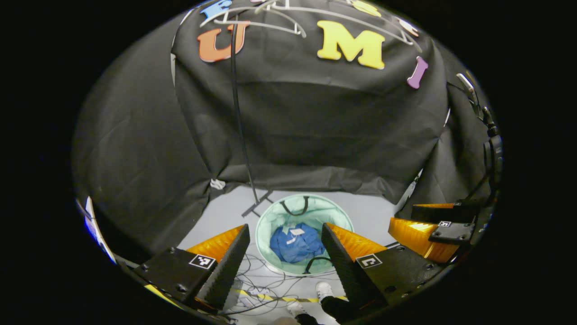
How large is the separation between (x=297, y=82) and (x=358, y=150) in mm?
530

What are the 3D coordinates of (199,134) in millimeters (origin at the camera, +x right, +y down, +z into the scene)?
(-567, -223, 782)

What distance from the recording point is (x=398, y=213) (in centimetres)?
82.7

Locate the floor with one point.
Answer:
[370, 211]

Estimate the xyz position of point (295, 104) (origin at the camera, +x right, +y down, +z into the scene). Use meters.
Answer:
(0.035, -0.324, 0.620)

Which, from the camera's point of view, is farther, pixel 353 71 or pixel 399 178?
pixel 399 178

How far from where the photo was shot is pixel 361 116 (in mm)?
617

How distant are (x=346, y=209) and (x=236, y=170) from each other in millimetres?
848

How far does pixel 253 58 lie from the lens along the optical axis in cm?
46.1

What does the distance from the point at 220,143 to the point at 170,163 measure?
367 mm

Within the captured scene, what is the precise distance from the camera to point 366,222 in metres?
0.838

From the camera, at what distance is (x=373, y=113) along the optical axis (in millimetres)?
593

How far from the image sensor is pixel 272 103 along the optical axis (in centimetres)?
62.3

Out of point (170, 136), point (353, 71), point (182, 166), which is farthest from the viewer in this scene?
point (182, 166)

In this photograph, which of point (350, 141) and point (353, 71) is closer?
point (353, 71)

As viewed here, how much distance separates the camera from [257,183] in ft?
3.403

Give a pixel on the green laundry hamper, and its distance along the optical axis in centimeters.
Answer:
(271, 216), 56.0 centimeters

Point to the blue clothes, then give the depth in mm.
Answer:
(297, 244), 573 mm

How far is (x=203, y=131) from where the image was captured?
768mm

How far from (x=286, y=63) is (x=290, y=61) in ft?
0.072
